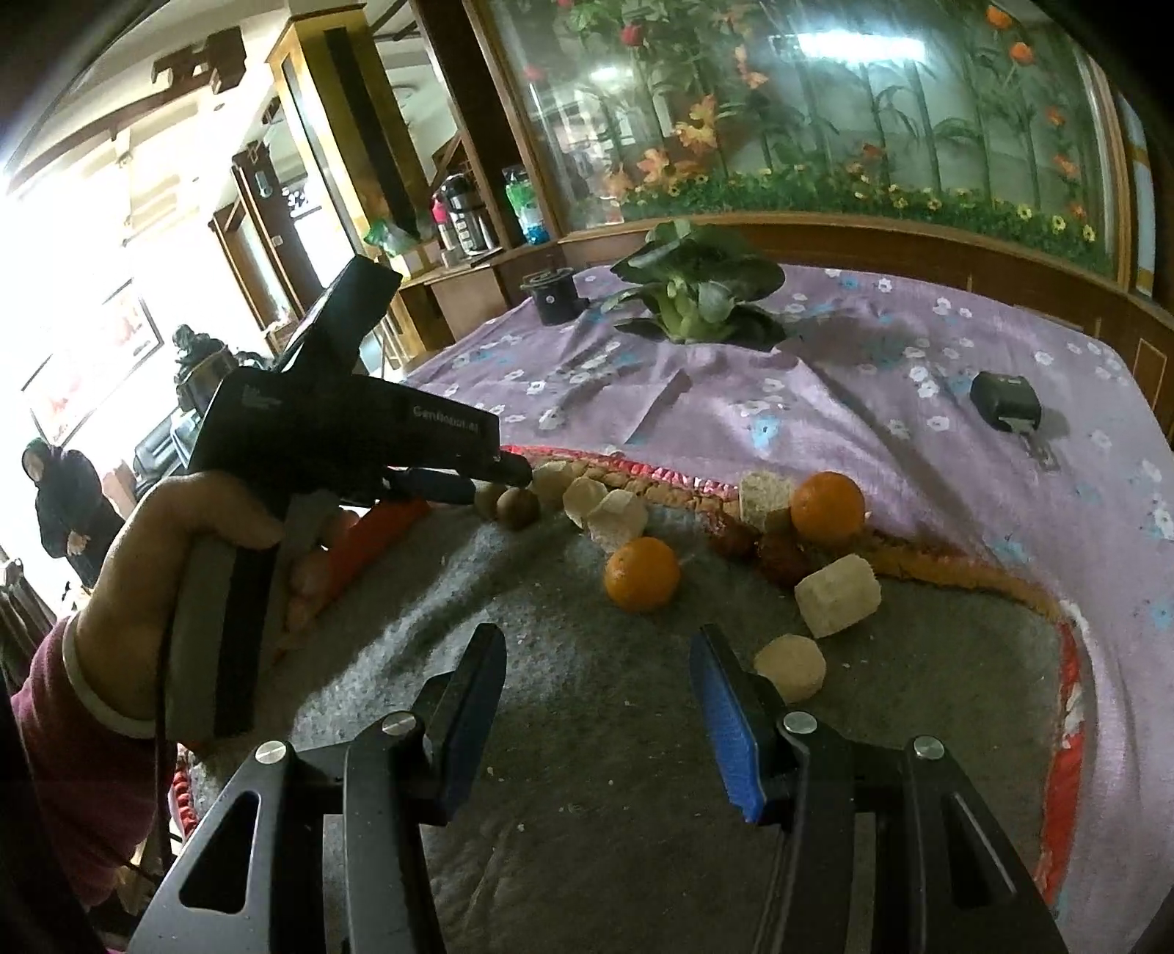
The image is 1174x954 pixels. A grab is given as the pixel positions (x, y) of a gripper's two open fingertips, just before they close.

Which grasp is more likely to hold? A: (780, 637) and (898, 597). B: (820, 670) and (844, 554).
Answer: A

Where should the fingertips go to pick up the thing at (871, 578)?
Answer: [[769, 592], [899, 622]]

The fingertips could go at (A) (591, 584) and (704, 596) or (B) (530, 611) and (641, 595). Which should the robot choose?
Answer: A

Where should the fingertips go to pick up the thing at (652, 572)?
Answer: [[587, 606], [703, 573]]

